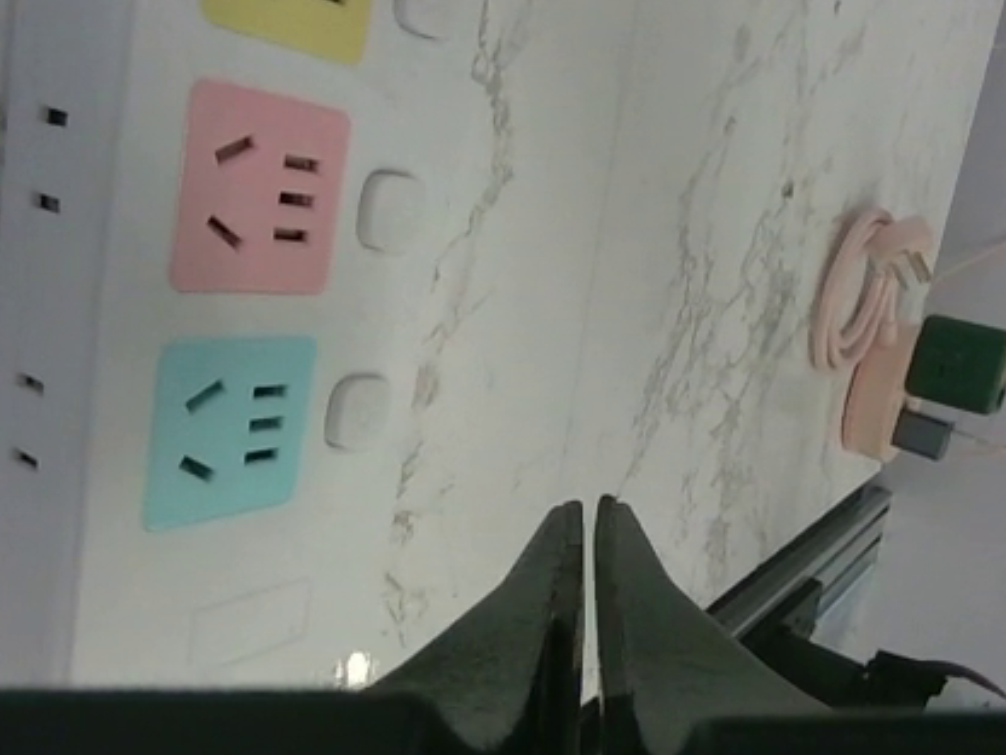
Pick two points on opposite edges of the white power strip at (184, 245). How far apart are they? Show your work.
Actual size: about 7.8 cm
Endpoints: (0, 231), (429, 265)
Size in pixels = sqrt((429 - 0)^2 + (265 - 231)^2) = 430 px
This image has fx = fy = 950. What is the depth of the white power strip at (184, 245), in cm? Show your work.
Distance from the camera = focal length * actual size / size in pixels = 950 * 7.8 / 430 = 17.2 cm
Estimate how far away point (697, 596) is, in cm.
50.3
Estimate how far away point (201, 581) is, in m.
0.174
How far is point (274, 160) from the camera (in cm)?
16.1
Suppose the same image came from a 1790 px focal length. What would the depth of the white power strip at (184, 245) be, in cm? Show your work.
Distance from the camera = focal length * actual size / size in pixels = 1790 * 7.8 / 430 = 32.5 cm
